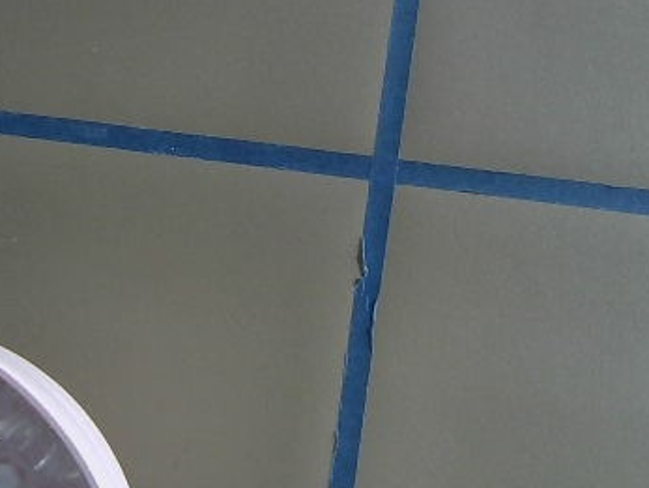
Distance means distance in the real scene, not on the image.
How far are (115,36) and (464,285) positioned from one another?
0.584 feet

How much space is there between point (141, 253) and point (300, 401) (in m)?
0.089

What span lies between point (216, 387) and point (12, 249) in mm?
104

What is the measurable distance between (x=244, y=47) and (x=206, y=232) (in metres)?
0.079

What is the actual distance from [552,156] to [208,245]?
0.144m

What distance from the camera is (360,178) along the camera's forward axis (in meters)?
0.352

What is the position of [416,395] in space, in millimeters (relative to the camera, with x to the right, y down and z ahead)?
(36, 60, 351)

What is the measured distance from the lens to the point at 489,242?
349mm

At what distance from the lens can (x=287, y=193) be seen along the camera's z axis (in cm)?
35.4

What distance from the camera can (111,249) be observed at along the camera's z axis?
0.359m

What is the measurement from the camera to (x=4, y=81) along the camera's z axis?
362 mm

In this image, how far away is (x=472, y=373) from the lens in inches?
13.76

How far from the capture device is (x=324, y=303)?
1.158 feet

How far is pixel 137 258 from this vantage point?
0.358 meters

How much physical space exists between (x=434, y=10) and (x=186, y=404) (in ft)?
0.625

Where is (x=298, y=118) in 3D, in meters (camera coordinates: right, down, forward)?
(-0.011, -0.052, 0.353)

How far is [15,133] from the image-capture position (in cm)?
36.1

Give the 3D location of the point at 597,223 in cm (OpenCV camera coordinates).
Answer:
(10.8, -0.8, 34.6)
